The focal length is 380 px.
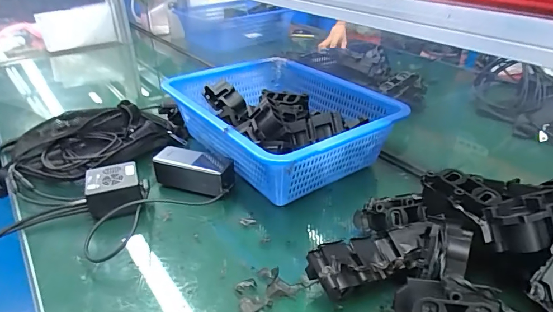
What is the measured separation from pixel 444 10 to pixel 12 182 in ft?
2.313

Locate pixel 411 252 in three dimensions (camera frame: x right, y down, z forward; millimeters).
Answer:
(164, 118, 457)

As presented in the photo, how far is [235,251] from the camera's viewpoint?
1.735 ft

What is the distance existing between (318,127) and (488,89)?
24.00 inches

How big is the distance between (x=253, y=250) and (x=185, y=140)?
0.351m

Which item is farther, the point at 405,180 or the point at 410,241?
the point at 405,180

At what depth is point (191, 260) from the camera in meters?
0.508

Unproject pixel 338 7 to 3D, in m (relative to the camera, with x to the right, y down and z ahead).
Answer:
(0.087, -0.210, 0.544)

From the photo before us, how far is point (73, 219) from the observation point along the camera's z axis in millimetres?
580

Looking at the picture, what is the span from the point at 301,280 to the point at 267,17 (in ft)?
3.985

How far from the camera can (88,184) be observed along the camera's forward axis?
57.6 cm

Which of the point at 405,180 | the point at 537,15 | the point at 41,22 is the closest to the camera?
the point at 537,15

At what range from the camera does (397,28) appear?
477 mm

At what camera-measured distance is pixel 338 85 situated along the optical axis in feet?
2.560

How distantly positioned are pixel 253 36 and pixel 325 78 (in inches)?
34.82

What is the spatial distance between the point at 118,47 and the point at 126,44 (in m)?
0.038

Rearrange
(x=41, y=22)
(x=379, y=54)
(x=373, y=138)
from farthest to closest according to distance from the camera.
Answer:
(x=41, y=22)
(x=379, y=54)
(x=373, y=138)

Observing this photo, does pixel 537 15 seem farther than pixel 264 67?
No

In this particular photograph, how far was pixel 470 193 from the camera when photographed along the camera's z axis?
45.9 centimetres

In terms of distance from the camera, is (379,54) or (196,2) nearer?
(379,54)

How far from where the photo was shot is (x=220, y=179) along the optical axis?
2.000ft

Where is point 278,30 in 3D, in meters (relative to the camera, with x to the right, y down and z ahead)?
(0.009, -0.493, 1.511)

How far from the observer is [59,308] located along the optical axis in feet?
1.449
